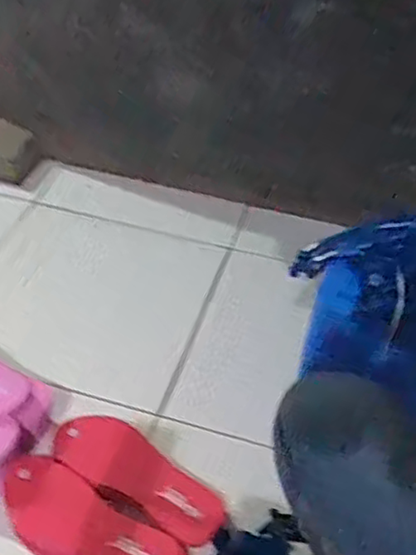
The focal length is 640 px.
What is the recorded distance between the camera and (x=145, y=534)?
0.747 m

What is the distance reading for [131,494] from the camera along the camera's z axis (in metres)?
0.774

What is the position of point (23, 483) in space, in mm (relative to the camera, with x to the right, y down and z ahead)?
(-232, 259, 782)

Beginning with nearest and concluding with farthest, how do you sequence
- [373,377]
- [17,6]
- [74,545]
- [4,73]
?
[373,377]
[74,545]
[17,6]
[4,73]

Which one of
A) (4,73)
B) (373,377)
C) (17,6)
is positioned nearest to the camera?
(373,377)

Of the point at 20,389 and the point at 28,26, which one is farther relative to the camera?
the point at 28,26

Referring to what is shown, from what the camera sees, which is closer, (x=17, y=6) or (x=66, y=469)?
(x=66, y=469)

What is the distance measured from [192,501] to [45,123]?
86.0 centimetres

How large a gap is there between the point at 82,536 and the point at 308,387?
359mm

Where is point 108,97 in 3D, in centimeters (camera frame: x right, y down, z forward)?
(-18.5, -32.8, 121.6)

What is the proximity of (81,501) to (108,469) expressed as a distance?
52mm

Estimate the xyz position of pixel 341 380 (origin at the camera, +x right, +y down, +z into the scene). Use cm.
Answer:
(12.4, 9.7, 60.2)

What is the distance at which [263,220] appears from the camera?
1220 millimetres

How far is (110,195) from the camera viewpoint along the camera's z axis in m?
1.242

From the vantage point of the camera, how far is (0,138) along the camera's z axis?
1293mm

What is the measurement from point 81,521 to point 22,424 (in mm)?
141

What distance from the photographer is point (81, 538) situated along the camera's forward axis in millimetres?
754

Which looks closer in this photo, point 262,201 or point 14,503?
point 14,503

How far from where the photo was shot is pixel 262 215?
1216 mm

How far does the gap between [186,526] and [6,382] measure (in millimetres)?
290

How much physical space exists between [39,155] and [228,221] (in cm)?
40.7

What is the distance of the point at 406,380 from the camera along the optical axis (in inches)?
23.45

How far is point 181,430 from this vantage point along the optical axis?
87.2 cm
